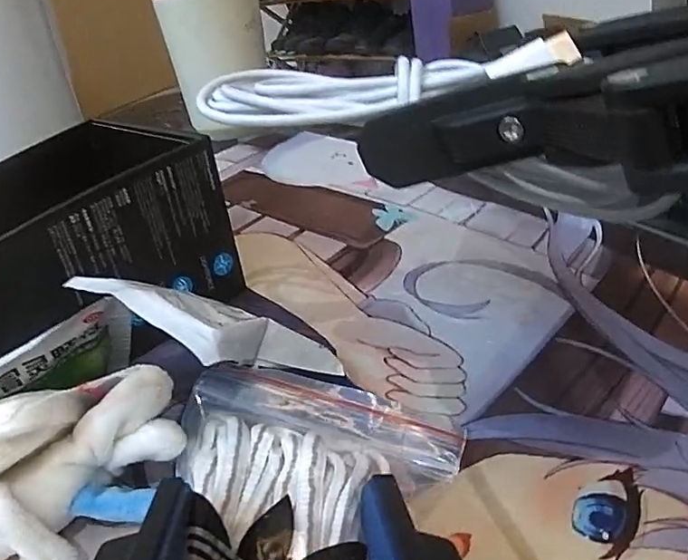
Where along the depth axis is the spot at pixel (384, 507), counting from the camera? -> 104 mm
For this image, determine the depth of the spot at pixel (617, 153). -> 83 mm
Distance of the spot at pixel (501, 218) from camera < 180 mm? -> no
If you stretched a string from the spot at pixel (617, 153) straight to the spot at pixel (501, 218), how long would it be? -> 200 mm
